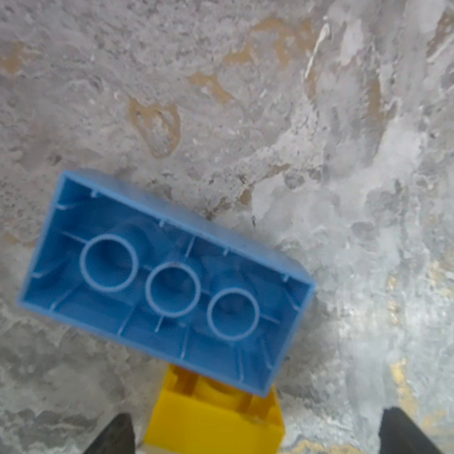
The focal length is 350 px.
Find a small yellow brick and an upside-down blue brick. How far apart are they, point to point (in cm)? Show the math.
Small yellow brick: pixel (216, 437), depth ≈ 8.8 cm
Upside-down blue brick: pixel (167, 280), depth ≈ 9.1 cm
Offset in the image plane ≈ 3.8 cm
Depth offset = 9.1 - 8.8 = 0.3 cm
Distance = √(offset in the image plane² + depth offset²) = √(3.8² + 0.3²) = 3.8 cm
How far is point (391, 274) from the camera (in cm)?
11.5
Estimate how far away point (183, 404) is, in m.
0.086
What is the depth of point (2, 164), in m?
0.098
